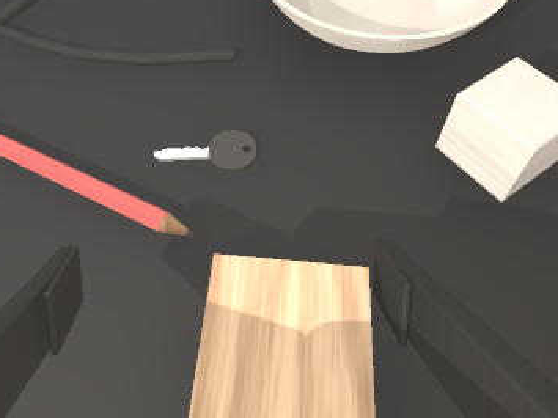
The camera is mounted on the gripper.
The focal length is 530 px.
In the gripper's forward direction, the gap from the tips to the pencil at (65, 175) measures 6.7 cm.
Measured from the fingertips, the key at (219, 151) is 8.1 cm away.
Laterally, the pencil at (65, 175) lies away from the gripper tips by 6.8 cm left.
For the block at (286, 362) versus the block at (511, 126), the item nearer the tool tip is the block at (286, 362).
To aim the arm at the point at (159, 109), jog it 3.2 cm left and 3.0 cm up.
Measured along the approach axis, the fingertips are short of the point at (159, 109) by 10.5 cm.
